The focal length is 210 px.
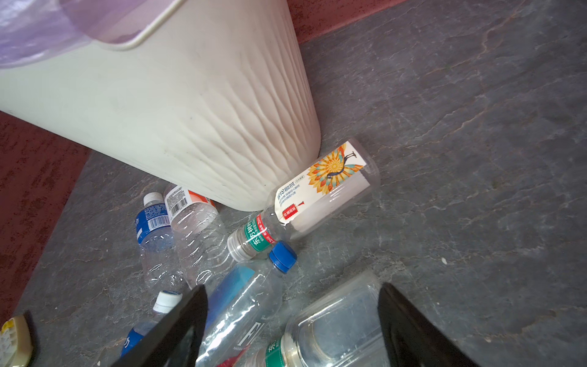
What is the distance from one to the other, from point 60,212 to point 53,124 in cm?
69.4

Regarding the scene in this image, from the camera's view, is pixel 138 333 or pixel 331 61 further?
pixel 331 61

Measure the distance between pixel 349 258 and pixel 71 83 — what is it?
27.4 cm

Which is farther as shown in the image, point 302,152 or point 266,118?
point 302,152

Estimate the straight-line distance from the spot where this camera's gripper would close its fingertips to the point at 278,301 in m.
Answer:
0.170

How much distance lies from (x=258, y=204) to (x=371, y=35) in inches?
14.16

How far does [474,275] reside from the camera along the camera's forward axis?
204 mm

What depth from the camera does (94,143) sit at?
15.8cm

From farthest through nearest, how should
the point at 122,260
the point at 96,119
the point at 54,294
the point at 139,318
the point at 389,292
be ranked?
the point at 54,294, the point at 122,260, the point at 139,318, the point at 96,119, the point at 389,292

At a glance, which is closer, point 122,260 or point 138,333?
point 138,333

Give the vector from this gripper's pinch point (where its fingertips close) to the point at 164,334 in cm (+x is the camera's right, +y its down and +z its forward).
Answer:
(-4.0, -0.3, -2.7)

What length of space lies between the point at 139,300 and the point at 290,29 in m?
0.434

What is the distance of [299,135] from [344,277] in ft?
0.554

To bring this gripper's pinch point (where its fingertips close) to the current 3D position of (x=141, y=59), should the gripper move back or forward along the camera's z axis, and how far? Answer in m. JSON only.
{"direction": "forward", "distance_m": 0.018}

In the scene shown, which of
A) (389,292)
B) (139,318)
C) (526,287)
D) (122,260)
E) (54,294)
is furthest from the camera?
(54,294)

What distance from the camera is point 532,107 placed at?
24.4cm

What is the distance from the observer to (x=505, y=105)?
0.837ft

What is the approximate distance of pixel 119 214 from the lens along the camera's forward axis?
45.7 cm

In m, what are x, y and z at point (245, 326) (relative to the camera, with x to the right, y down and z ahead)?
(-0.045, 0.143, 0.211)

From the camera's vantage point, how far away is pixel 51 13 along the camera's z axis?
0.284ft

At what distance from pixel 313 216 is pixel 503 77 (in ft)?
0.993

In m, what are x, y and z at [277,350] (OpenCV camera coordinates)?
(-0.012, 0.159, 0.203)

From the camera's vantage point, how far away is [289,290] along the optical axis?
264 millimetres

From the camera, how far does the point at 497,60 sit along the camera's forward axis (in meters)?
0.281

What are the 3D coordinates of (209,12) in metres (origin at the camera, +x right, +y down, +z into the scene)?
(-0.047, -0.090, 0.119)

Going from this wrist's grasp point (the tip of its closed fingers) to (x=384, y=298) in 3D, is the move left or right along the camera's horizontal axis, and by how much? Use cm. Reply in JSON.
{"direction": "right", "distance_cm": 4.1}

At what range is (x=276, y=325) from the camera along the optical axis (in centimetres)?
25.3
